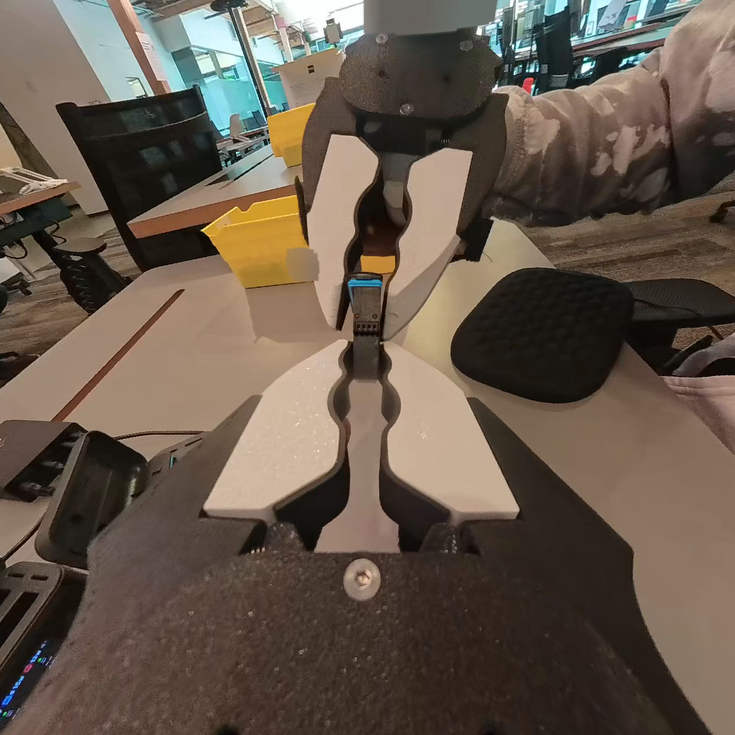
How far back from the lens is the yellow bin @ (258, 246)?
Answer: 44.7 centimeters
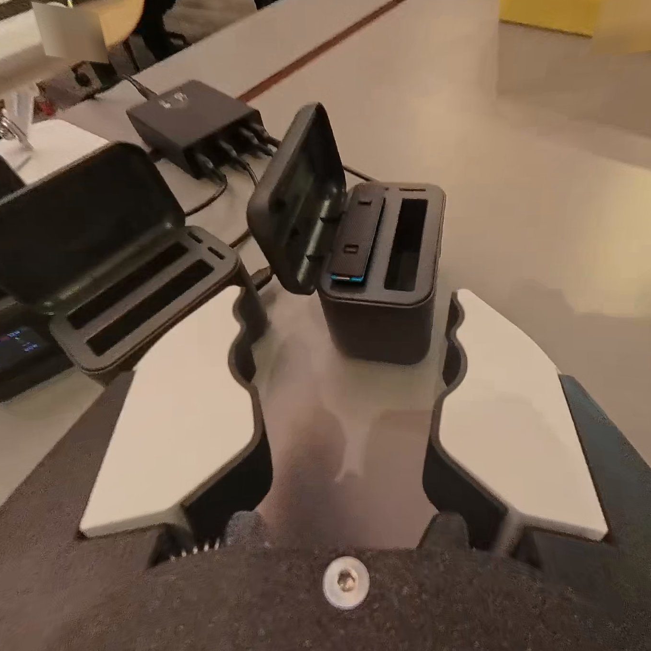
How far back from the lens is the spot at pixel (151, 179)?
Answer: 17.9 centimeters
